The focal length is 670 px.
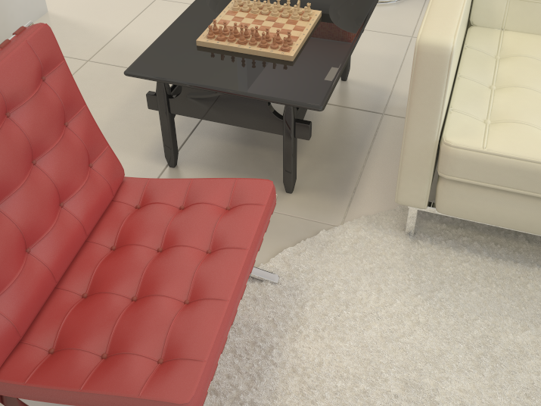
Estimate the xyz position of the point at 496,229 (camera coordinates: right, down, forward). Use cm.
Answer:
(75, 9, 223)

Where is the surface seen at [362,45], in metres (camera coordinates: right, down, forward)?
(0.44, -0.76, 3.18)

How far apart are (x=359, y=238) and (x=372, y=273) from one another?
151mm

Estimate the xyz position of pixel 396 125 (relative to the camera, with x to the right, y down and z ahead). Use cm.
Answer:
(51, -31, 268)

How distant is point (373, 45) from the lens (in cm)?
317

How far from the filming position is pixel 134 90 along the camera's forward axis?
2.90m

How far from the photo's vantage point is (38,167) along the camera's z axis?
5.35ft

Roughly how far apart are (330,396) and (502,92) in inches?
41.7

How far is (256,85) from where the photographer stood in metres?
2.15

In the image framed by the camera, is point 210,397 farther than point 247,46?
No

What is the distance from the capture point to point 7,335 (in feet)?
4.89

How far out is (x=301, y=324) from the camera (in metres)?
1.96

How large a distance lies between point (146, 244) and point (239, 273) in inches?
11.5

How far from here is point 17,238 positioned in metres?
1.54

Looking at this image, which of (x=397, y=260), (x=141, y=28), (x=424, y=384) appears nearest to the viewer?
(x=424, y=384)

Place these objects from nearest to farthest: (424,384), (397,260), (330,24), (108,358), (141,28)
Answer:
(108,358) < (424,384) < (397,260) < (330,24) < (141,28)

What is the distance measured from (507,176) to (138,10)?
2.31m

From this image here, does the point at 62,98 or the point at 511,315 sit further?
the point at 511,315

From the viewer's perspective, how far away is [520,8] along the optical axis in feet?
7.53

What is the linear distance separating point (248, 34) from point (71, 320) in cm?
122

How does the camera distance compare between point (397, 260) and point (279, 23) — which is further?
point (279, 23)

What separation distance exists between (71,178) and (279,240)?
2.49 feet

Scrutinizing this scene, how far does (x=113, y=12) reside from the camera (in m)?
3.47
